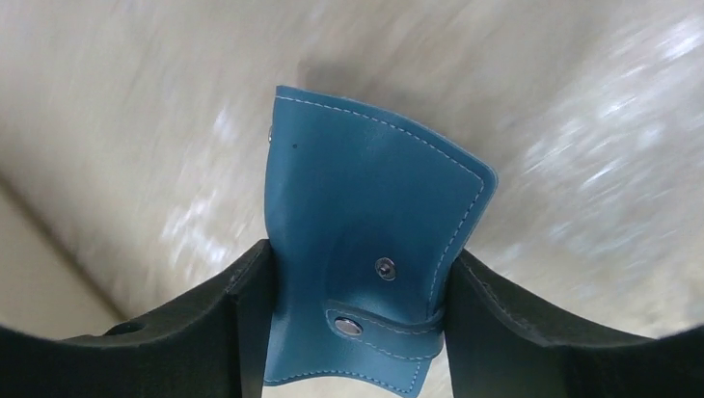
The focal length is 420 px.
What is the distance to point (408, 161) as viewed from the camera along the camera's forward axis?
111 millimetres

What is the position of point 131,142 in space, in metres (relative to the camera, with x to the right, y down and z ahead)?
(-0.086, -0.022, 0.165)

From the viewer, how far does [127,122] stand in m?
0.162

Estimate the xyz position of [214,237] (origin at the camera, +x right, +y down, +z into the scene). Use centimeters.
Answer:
(-5.7, 1.6, 17.4)

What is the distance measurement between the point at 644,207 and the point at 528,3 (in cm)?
7.6

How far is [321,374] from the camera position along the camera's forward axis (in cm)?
13.1

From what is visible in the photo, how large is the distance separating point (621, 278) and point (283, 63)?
14.0 centimetres

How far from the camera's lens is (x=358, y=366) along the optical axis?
0.130 meters

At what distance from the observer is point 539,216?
0.468 ft

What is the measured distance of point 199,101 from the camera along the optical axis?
15.3 centimetres

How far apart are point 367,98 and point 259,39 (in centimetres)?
4.1

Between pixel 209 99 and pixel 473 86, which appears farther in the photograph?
pixel 209 99

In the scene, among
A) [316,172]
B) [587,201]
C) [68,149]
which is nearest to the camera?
[316,172]

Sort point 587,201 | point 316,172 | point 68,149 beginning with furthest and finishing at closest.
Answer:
point 68,149
point 587,201
point 316,172

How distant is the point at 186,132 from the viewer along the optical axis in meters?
0.158

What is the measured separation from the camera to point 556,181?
0.449 feet

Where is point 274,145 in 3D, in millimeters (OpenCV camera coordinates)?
(-22, -15, 118)

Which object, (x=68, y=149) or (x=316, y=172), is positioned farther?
(x=68, y=149)

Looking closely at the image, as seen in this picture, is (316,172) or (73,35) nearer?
(316,172)

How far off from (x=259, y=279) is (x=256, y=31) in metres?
0.084

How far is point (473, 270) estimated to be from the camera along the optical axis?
110mm

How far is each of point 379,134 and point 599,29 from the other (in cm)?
7.2
